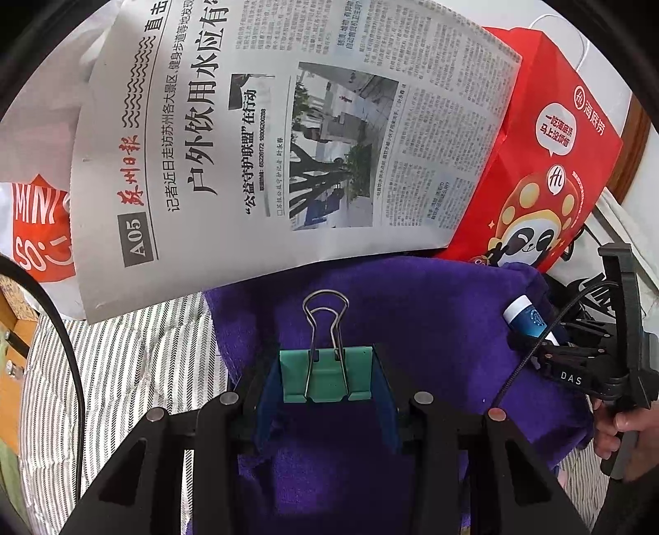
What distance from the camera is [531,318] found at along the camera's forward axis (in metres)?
0.191

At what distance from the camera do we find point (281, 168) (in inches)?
5.06

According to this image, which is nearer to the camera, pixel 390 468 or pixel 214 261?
pixel 214 261

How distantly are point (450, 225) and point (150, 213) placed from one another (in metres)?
0.217

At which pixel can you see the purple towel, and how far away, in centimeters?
(432, 329), 20.3 centimeters

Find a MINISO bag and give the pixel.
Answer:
(37, 231)

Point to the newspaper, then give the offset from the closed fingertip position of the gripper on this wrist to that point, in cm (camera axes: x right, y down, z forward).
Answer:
(264,136), offset (-3.2, -11.5, -1.5)

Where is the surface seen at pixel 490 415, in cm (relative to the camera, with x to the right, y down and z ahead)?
(5.3, 4.2, 6.0)

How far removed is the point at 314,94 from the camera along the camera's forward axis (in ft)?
0.368

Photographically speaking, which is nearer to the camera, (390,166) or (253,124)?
(253,124)

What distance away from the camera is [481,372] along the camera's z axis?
0.182m

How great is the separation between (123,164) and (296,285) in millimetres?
143

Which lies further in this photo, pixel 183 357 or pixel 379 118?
pixel 183 357

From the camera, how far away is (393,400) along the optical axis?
72 millimetres

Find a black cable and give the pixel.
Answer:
(58,329)

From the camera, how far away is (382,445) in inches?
5.48

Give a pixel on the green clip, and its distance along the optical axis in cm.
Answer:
(324, 376), 10.5 cm

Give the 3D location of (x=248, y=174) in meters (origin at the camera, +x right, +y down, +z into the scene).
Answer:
(-0.040, -0.059, 0.120)

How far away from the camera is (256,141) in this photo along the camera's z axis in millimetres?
115

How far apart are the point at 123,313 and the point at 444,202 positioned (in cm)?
21.8

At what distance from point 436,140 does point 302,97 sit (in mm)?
95

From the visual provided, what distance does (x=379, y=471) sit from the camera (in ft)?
0.417

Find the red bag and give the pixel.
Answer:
(547,136)
